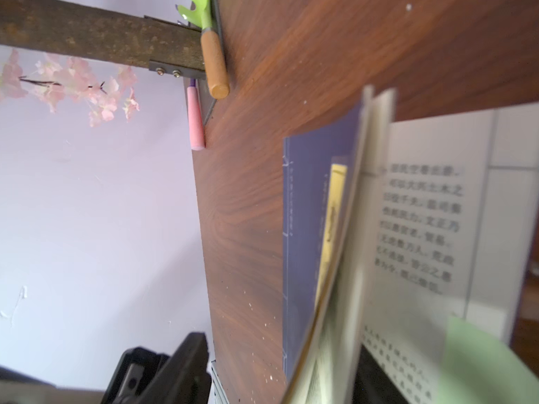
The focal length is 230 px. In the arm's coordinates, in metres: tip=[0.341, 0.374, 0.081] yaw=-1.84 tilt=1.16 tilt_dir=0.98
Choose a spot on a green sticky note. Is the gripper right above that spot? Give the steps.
Green sticky note: pixel (498, 367)
Spot straight below the gripper: (365, 304)
Gap right in the picture ≈ 0.050 m
Gap up in the picture ≈ 0.007 m (measured in the arm's xy plane; from this camera angle, the point appears below the landing spot)
Picture right, in the arm's axes = (cos(yaw), sin(yaw)) = (cos(-1.84), sin(-1.84)) = (-0.266, -0.964)
Picture up, in the arm's axes = (-sin(yaw), cos(yaw)) = (0.964, -0.266)
Move = gap right × picture right + gap up × picture up = 0.050 × (-0.266, -0.964) + 0.007 × (0.964, -0.266) = (-0.007, -0.050) m
New position = tip + move = (0.341, 0.374) + (-0.007, -0.050) = (0.334, 0.324) m
Length of the move = √((-0.007)² + (-0.050)²) = 0.050 m
Lined up (within 0.02 m)? 0.050 ≥ 0.02, so no
